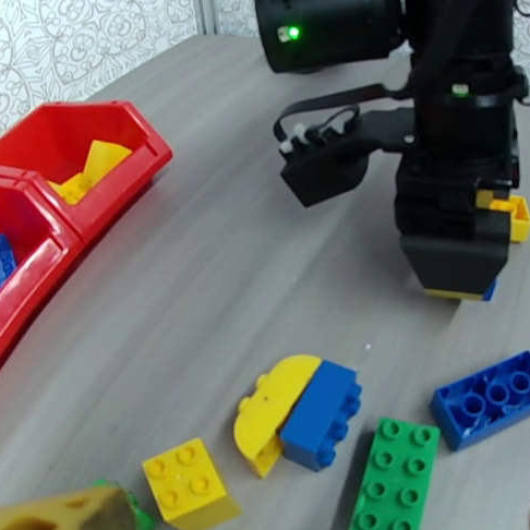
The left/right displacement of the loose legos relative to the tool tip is 3.1 centimeters right.
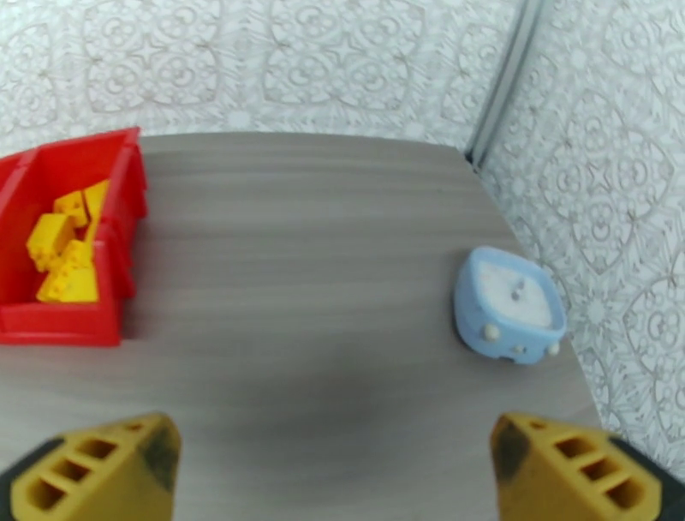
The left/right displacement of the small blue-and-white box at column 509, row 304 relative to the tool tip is 12.3 centimeters right.
